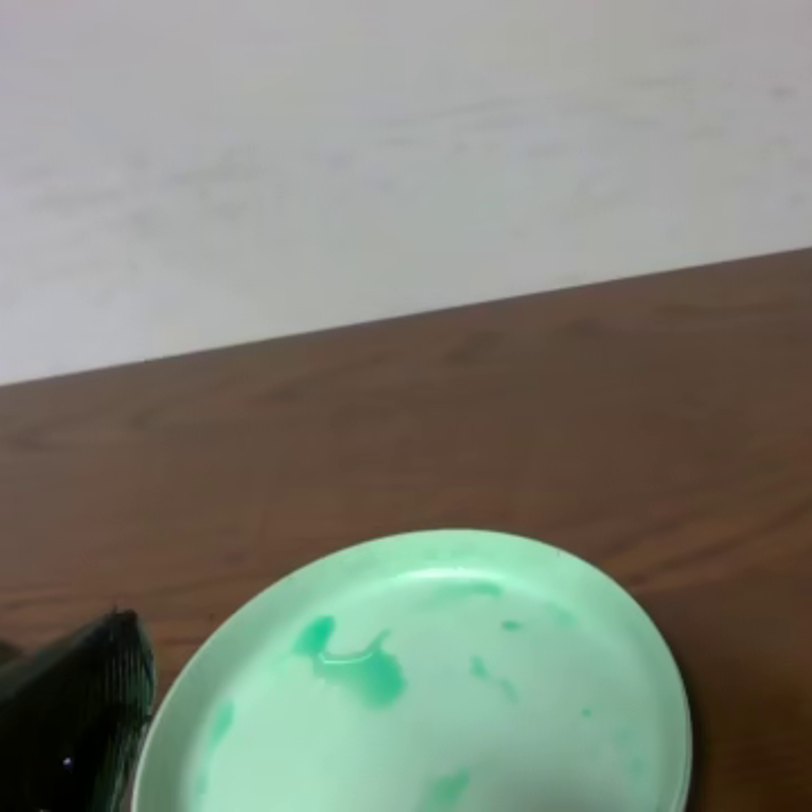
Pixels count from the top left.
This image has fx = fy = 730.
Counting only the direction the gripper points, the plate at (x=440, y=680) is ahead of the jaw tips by 0.150 metres.
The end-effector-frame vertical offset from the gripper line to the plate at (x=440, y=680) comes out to 0.153 metres down.
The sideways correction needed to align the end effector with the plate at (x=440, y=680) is 0.024 metres left.
